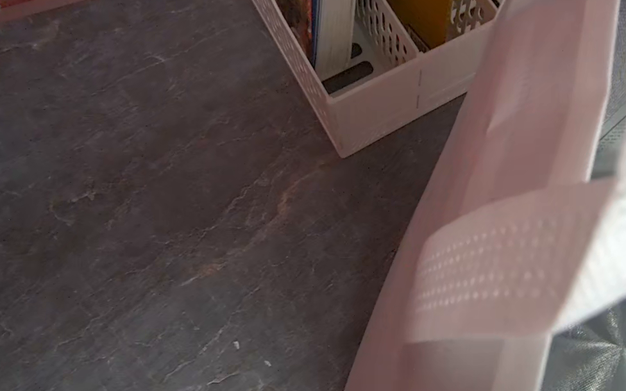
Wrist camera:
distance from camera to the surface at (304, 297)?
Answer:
376 mm.
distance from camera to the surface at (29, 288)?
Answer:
417 mm.
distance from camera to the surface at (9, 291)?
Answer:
419 mm.
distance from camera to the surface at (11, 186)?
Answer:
451 mm.
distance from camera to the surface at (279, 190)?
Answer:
411 mm.
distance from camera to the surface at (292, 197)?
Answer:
406 mm.
